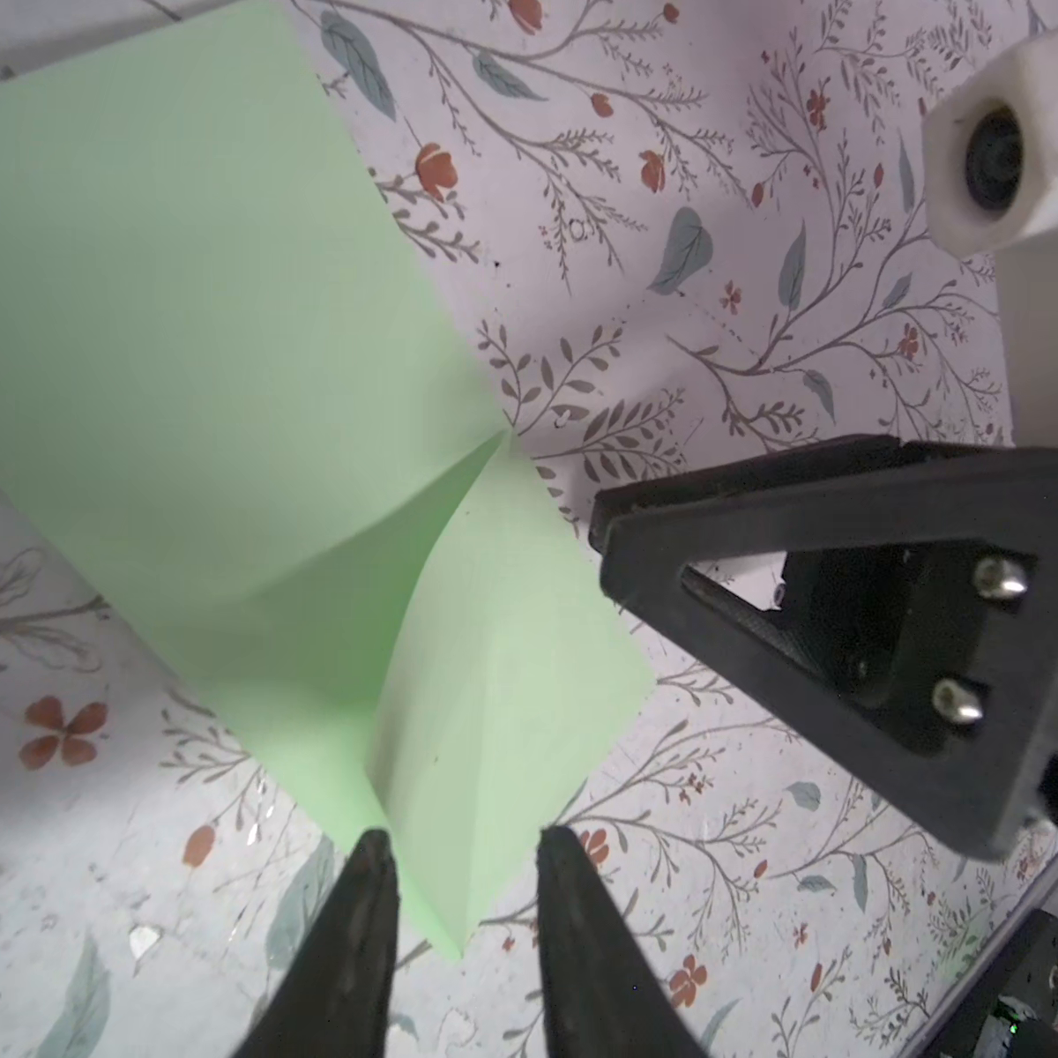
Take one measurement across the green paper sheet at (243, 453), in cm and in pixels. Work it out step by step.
Real size ≈ 9.7 cm
Opposite edges: (99, 589), (427, 281)
Size in the image = √((427 - 99)² + (589 - 281)²) = 450 px
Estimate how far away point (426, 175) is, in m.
0.15
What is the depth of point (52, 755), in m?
0.11
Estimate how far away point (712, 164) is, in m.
0.20
